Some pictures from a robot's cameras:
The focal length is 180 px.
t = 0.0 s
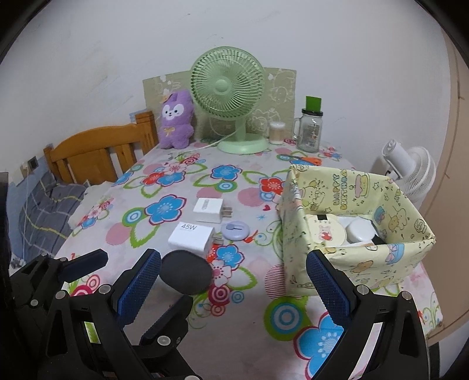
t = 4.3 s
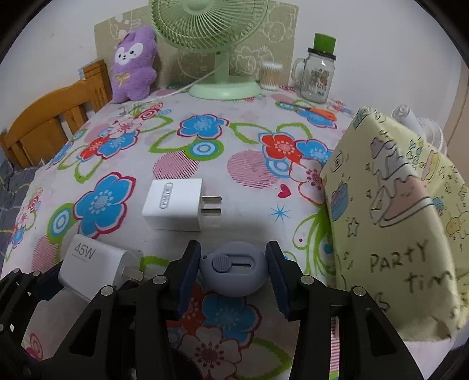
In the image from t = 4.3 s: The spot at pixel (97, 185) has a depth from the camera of 17.5 centimeters.
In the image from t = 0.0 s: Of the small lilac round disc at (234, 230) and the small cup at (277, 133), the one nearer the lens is the small lilac round disc.
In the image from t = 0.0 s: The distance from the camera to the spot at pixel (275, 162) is 48.6 centimeters.
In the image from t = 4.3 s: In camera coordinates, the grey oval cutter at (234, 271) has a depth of 10.6 centimeters.
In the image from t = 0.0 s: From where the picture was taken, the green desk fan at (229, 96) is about 40.8 centimeters away.
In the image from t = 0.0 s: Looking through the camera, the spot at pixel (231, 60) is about 35.0 centimeters away.
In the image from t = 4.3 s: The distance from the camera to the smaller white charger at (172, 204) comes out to 13.1 centimeters.
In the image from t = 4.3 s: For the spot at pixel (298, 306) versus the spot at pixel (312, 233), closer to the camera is the spot at pixel (298, 306).
